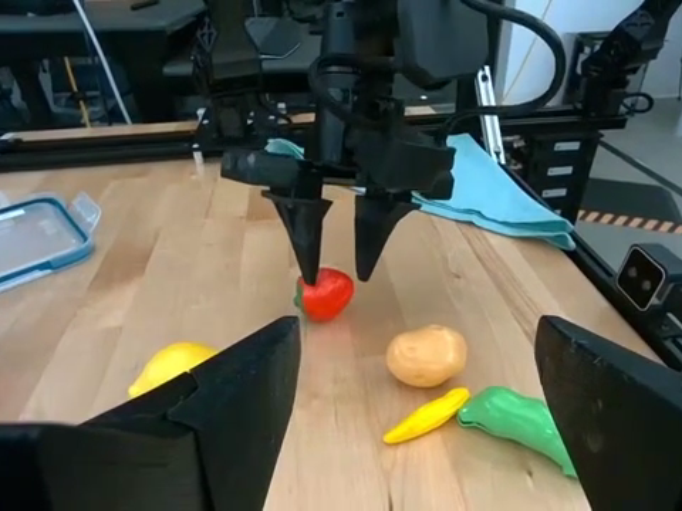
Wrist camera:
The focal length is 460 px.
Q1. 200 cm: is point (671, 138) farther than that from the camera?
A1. yes

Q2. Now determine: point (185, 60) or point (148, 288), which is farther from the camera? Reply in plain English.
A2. The more distant is point (185, 60).

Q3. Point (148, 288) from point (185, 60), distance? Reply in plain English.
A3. I get 67.7 cm.

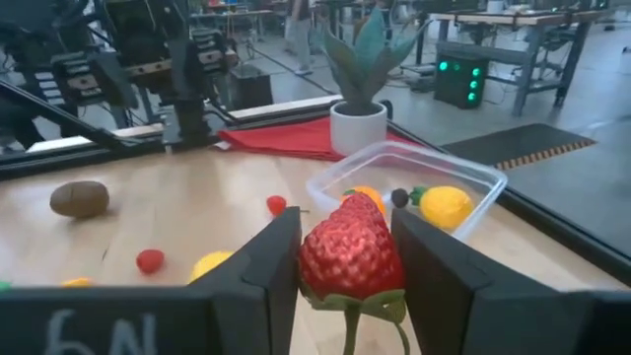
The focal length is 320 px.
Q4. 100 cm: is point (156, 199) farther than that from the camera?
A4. no

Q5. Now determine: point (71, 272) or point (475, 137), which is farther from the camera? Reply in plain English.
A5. The more distant is point (475, 137).

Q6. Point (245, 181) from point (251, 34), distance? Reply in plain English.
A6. I get 468.5 cm.

